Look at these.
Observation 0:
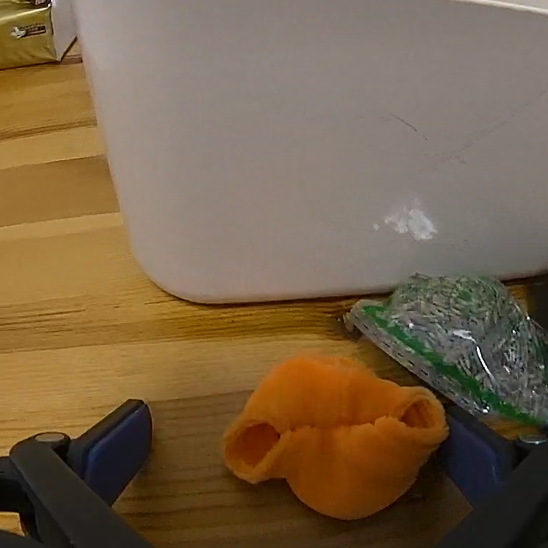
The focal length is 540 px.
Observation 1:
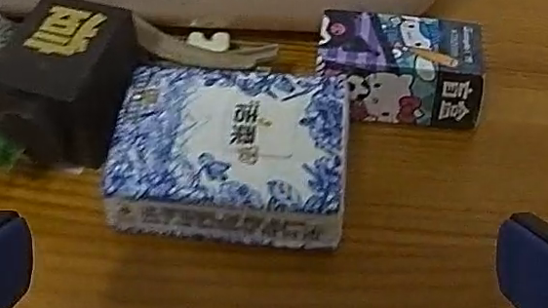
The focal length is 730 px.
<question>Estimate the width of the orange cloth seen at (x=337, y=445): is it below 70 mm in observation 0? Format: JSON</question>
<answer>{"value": true}</answer>
